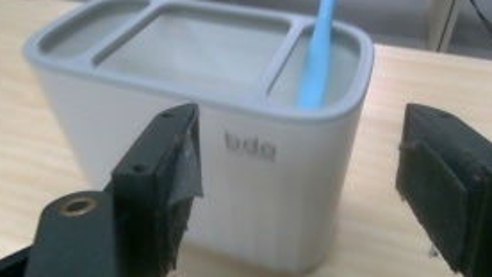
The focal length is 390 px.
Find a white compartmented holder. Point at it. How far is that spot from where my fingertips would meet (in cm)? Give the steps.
Where the fingertips would meet: at (295, 128), depth ≈ 11.2 cm
White compartmented holder: at (143, 54), depth ≈ 20.4 cm
Ahead = object depth - fingertip depth = 20.4 - 11.2 = 9.2 cm
Right of the fingertips ≈ -7.3 cm
Down from the fingertips ≈ -3.3 cm
Distance = √(ahead² + right² + down²) = √(9.2² + (-7.3)² + (-3.3)²) = 12.2 cm
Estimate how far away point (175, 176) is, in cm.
7.8
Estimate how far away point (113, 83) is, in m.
0.15
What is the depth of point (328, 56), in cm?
17.7
